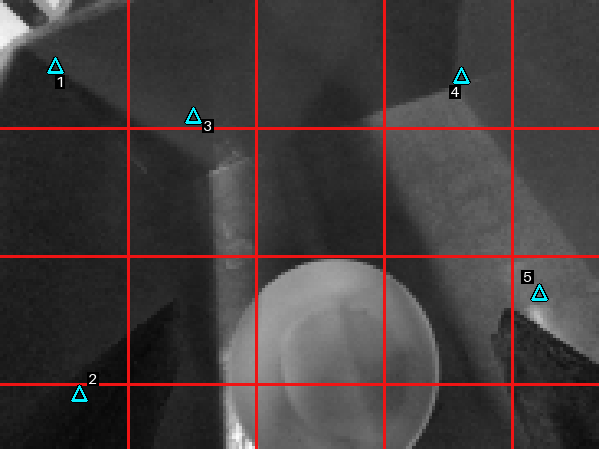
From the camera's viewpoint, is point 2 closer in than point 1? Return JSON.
{"value": true}
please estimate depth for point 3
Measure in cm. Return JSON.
{"value_cm": 33}
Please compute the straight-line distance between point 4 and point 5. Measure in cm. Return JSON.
{"value_cm": 20}
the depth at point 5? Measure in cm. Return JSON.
{"value_cm": 25}
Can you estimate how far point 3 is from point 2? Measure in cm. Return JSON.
{"value_cm": 30}
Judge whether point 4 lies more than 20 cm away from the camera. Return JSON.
{"value": true}
